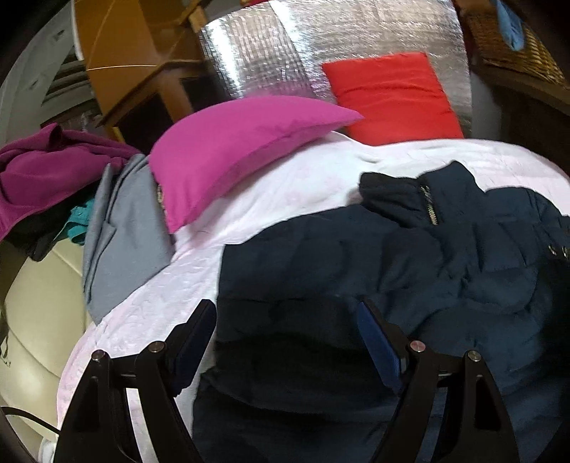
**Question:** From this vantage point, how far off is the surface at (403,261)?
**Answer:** 15.6 centimeters

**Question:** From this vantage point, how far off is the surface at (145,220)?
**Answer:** 39.8 centimeters

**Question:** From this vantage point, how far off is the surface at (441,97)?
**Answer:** 43.9 centimeters

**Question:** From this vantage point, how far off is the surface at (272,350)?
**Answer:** 15.5 centimeters

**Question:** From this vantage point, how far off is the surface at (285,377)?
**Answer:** 13.9 centimeters

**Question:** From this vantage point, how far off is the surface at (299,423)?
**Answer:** 11.9 centimeters

